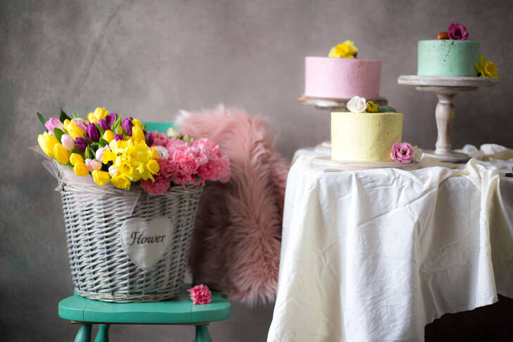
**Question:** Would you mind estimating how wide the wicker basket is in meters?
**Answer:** 0.3 metres

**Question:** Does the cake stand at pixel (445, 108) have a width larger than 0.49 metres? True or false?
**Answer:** false

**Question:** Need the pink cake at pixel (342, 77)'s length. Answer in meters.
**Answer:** 0.2 metres

